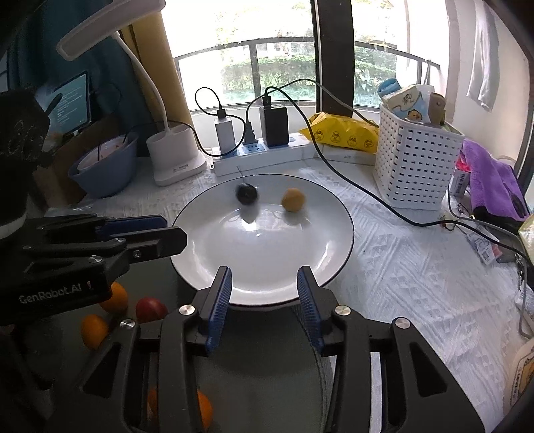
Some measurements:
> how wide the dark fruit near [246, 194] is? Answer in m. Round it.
I'd say 0.03 metres.
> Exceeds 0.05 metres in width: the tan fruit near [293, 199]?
No
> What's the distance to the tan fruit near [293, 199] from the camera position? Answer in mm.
Maybe 223 millimetres.
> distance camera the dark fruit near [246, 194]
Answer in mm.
236 millimetres, roughly.
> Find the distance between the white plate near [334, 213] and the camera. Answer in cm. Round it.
I'd estimate 20 centimetres.
